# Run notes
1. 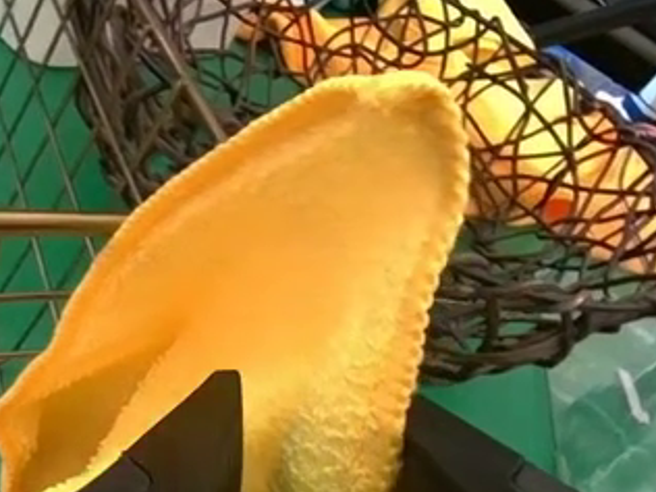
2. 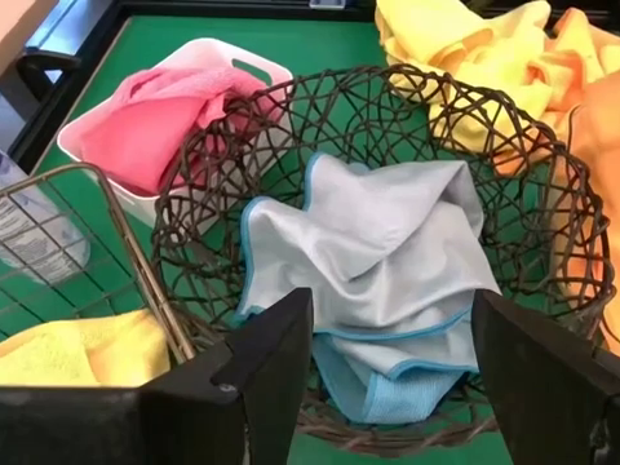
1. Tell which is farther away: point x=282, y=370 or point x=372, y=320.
point x=372, y=320
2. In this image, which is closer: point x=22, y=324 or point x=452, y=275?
point x=452, y=275
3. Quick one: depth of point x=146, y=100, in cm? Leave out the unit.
33.2
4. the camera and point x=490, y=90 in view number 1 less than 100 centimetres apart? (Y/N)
Y.
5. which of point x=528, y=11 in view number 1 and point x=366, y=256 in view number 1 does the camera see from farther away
point x=528, y=11 in view number 1
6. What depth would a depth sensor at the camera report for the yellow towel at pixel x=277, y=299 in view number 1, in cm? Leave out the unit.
9.8
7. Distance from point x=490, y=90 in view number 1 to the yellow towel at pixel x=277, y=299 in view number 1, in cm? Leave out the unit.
39.4
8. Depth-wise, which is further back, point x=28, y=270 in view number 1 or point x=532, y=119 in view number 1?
point x=532, y=119 in view number 1
